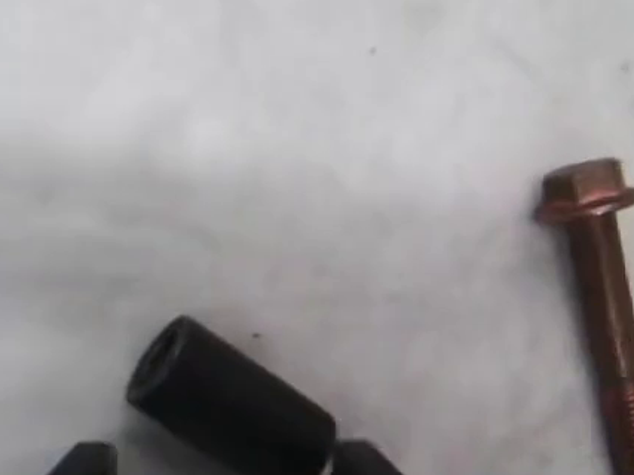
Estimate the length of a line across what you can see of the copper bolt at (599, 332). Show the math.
Physical span ≈ 6.8 cm
Edge pixels: (585, 162), (610, 465)
Span in pixels = √((610 - 585)² + (465 - 162)²) = 304 px
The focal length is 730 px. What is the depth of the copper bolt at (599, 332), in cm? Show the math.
Distance = focal length · physical span / span in pixels = 730 · 6.8 / 304 = 16.3 cm
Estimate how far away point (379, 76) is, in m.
0.149
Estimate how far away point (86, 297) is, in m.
0.129
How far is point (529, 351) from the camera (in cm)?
15.9
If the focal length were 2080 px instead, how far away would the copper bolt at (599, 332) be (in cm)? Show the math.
Distance = focal length · physical span / span in pixels = 2080 · 6.8 / 304 = 46.5 cm
